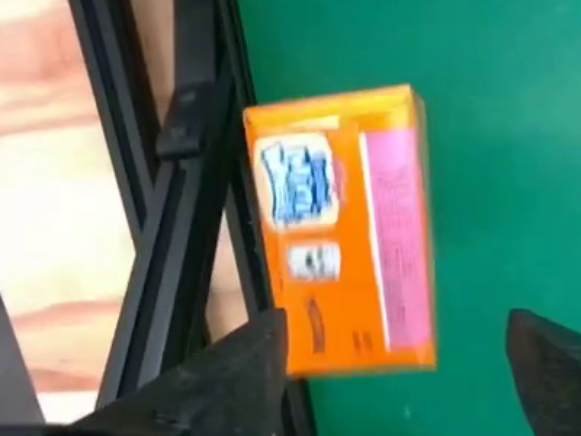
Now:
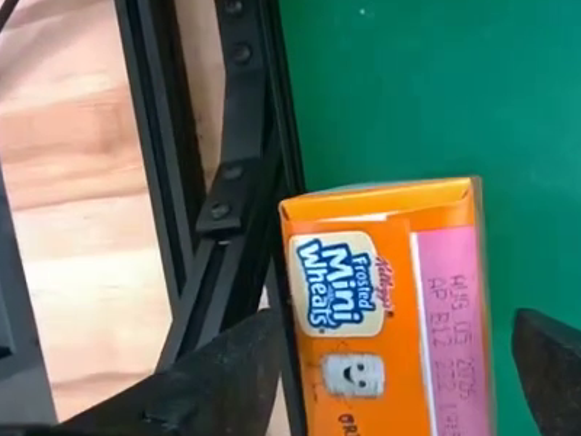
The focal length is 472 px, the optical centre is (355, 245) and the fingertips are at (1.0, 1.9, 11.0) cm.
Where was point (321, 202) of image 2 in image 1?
[281, 109]
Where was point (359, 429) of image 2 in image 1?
[319, 307]
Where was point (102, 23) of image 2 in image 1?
out of view
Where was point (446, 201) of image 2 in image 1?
[390, 106]
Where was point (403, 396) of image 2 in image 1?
[356, 275]
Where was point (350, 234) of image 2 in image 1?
[308, 138]
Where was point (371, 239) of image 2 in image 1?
[326, 141]
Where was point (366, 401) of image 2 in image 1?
[325, 282]
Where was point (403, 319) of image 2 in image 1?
[355, 209]
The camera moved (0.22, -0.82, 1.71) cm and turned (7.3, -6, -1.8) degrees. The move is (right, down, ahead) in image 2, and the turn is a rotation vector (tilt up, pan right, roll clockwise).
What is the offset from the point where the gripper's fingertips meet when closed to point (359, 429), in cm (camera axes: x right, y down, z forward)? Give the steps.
In image 1: (319, 307)
Lens distortion: small
With the camera's turn undone = (319, 307) rotated by (-7.3, 6, 1.8) degrees = (365, 369)
Disparity in y = 369 - 429 = -60 px
Pixels from centre = 369 - 245 = 124 px
Depth = (focal length * move down - pixels from centre * move ahead) / disparity = (472 * (-0.82) - 124 * 1.71) / (-60) = (-387.04 - 212.04) / (-60) = -599.08 / (-60) = 10.0 cm
Right of the camera = (x - centre x) * depth / focal length = (359 - 355) * 10.0 / 472 = 0.1 cm
Down from the camera = (y - centre y) * depth / focal length = (429 - 245) * 10.0 / 472 = 3.9 cm
Offset = (right, down, depth) - fingertips = (0.1, 3.9, 10.0) - (1.0, 1.9, 11.0) = (-0.9, 2.0, -1.0) cm
If I closed now, would that point be between the fingertips? maybe
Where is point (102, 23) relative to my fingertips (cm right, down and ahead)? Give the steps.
In image 1: out of view, so can't triangulate
Depth by eye ≈ 22.0 cm
Right of the camera ≈ -11.9 cm
Down from the camera ≈ -10.5 cm
Offset = (right, down, depth) - fingertips = (-11.9, -10.5, 22.0) - (1.0, 1.9, 11.0) = (-12.9, -12.4, 11.0) cm
If I closed now, would that point be between the fingertips? no
